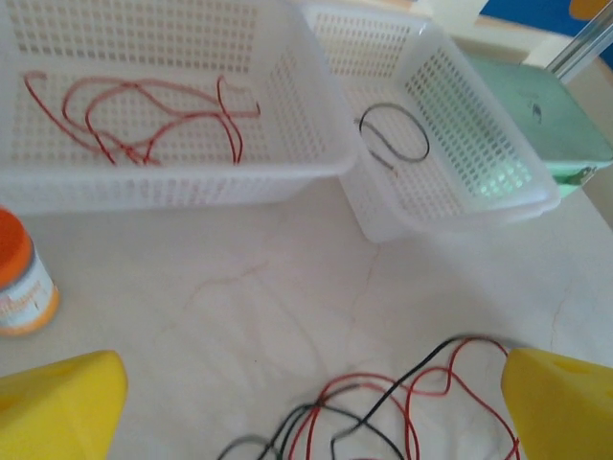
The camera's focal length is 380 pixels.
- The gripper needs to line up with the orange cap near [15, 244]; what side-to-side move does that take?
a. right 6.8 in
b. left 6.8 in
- b.
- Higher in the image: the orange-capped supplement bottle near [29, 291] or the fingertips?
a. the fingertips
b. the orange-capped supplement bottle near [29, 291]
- b.
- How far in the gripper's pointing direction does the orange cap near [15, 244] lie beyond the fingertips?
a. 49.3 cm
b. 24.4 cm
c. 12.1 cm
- c.
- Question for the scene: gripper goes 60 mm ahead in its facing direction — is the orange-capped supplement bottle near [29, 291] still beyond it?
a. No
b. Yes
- b.
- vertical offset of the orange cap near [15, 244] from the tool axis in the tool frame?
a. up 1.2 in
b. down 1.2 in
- b.
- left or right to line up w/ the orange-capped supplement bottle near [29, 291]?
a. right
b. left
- b.
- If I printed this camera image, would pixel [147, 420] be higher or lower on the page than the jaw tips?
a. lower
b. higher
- a.
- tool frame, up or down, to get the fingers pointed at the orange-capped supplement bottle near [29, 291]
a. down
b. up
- a.
